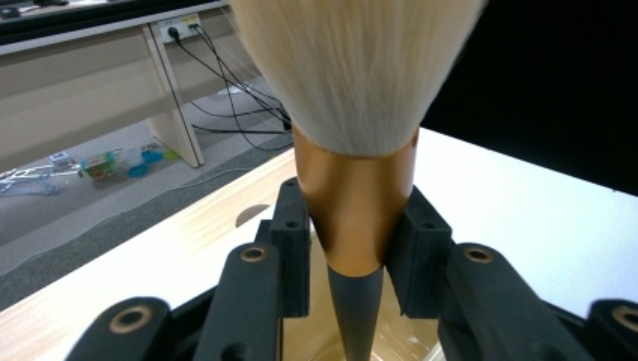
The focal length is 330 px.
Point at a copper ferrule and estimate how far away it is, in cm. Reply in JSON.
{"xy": [355, 187], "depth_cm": 7.4}
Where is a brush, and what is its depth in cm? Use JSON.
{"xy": [352, 56], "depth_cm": 5.4}
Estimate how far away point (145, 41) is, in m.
1.24
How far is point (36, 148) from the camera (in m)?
1.16
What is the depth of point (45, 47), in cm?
106.0
